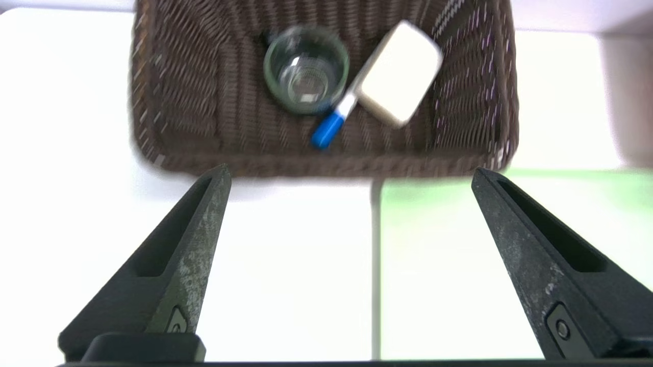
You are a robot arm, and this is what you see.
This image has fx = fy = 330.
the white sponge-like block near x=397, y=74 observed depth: 32 centimetres.
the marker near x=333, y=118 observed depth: 33 centimetres.
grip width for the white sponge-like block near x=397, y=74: 7 centimetres.
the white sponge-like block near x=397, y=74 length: 10 centimetres.
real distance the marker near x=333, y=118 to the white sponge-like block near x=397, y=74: 8 centimetres.
